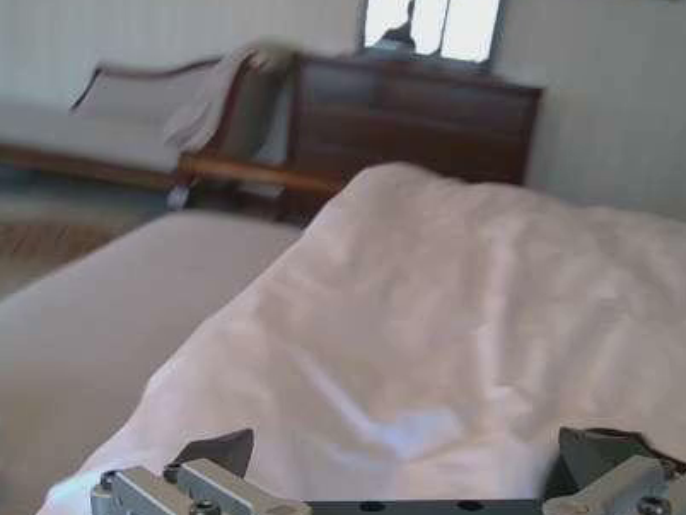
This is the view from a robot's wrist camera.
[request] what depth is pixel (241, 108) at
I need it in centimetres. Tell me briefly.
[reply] 310.8 centimeters.
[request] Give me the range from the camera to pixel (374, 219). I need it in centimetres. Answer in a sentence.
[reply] It's about 111.4 centimeters away.
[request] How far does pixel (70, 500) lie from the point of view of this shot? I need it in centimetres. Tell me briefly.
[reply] 37.9 centimeters or so.
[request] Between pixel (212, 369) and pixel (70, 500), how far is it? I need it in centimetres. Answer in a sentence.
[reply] It comes to 13.7 centimeters.
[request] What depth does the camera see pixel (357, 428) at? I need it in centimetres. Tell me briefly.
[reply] Somewhere near 49.5 centimeters.
